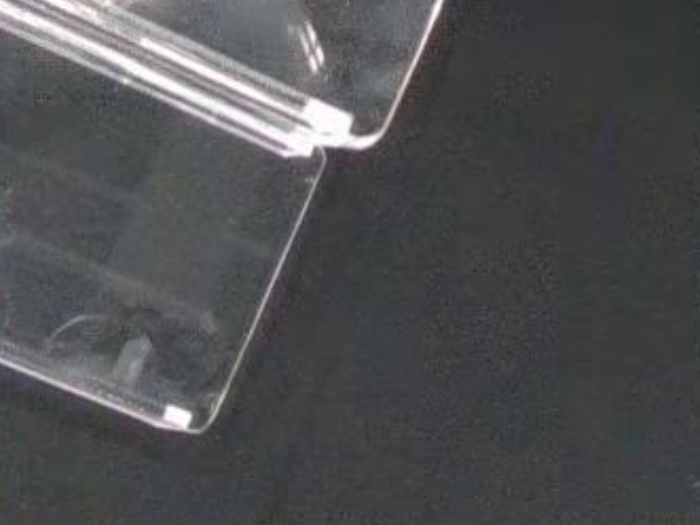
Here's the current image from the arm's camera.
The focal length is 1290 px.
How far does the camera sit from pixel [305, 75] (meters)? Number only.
0.197
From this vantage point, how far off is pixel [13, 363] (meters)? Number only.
0.356
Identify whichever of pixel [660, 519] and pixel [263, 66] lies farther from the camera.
pixel [660, 519]
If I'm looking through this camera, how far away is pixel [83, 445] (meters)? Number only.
0.355
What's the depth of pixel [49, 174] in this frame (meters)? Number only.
0.374
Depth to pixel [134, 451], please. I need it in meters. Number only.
0.357
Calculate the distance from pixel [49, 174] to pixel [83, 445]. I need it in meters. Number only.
0.078
